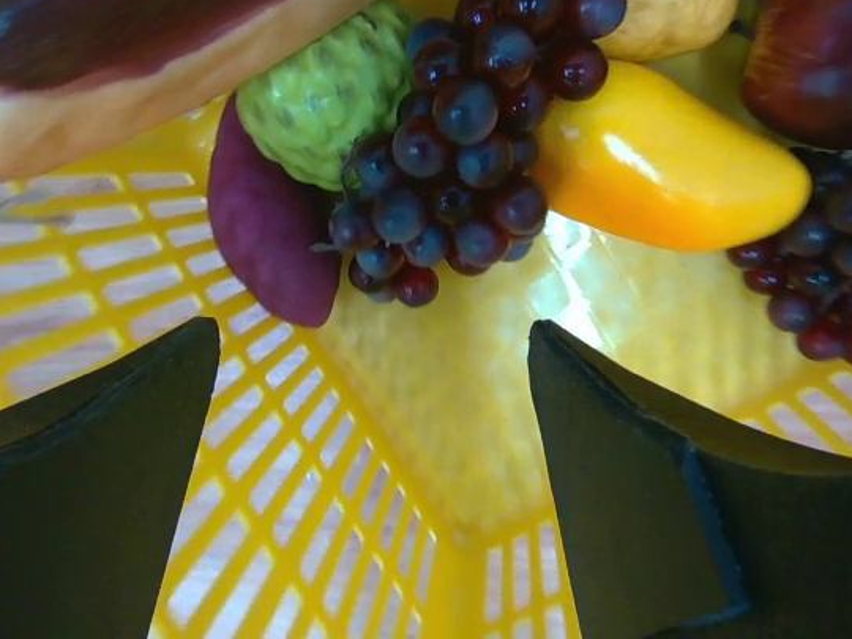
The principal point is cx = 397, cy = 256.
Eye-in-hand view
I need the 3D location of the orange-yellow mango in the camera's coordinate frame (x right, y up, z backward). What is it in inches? (3.6, 1.2, -8.3)
